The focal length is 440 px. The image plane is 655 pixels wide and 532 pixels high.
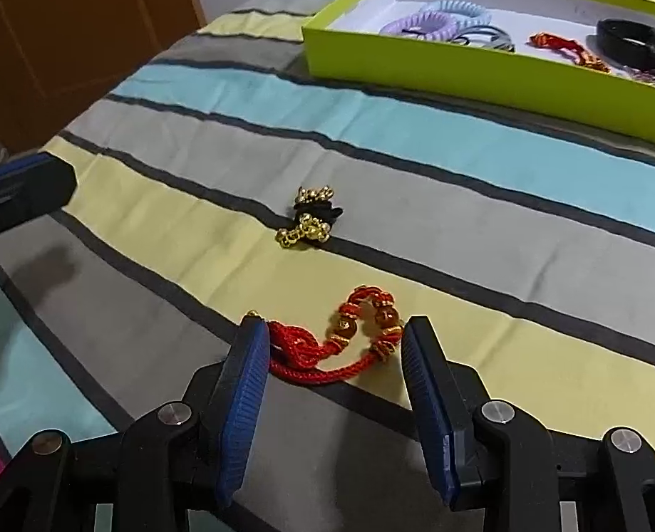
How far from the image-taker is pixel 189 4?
878 millimetres

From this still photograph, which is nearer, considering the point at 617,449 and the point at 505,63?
the point at 617,449

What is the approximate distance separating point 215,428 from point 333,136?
0.168 meters

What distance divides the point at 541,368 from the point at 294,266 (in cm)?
9.8

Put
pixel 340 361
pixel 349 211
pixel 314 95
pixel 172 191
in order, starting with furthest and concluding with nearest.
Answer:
pixel 314 95
pixel 172 191
pixel 349 211
pixel 340 361

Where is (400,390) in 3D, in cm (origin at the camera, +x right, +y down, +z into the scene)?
(2.2, 3.9, 13.2)

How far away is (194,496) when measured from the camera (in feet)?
0.228

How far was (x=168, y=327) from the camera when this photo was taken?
6.32 inches

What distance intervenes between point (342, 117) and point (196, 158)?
0.082m

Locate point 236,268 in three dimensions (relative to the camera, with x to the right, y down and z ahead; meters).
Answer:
(-0.037, 0.001, 0.174)

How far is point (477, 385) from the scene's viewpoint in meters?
0.092

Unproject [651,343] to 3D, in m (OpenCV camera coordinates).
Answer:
(0.111, 0.030, 0.120)

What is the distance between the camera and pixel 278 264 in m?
0.172

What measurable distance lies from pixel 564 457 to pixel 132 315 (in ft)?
0.520

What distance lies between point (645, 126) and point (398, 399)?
0.177m

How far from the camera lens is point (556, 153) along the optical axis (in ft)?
0.593

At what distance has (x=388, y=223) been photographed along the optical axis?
0.174 metres

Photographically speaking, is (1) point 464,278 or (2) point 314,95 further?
(2) point 314,95

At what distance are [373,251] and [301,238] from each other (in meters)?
0.031

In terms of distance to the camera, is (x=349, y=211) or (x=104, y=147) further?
(x=104, y=147)

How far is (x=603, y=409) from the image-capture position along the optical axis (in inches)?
4.42

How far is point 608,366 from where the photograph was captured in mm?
120

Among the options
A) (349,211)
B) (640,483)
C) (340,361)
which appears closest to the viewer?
(640,483)
